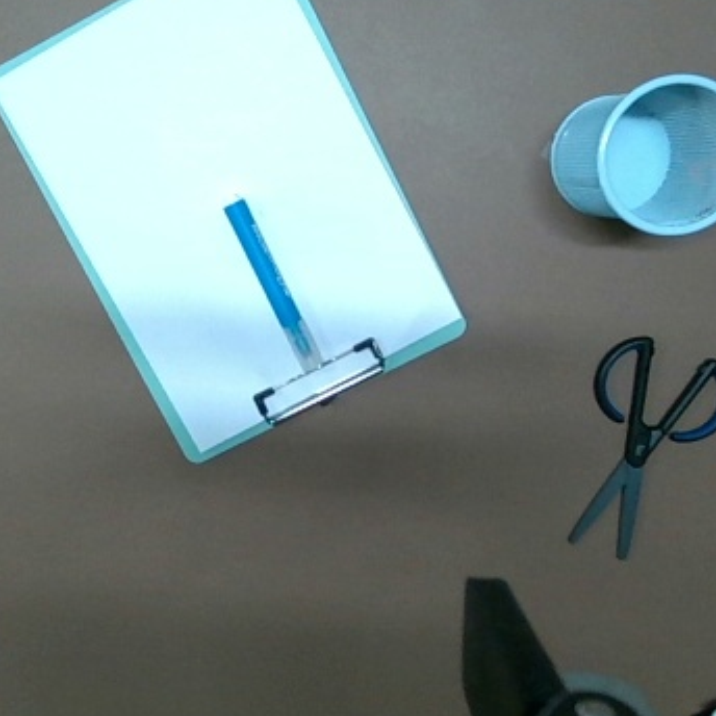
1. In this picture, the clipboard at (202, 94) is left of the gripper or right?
Left
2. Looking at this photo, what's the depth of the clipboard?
Approximately 54.8 cm
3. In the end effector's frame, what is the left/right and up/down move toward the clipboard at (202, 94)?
Left 4.3 cm, up 15.7 cm
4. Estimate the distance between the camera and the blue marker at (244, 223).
Approximately 54.6 cm
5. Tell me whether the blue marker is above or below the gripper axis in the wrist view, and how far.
Up 7.0 cm
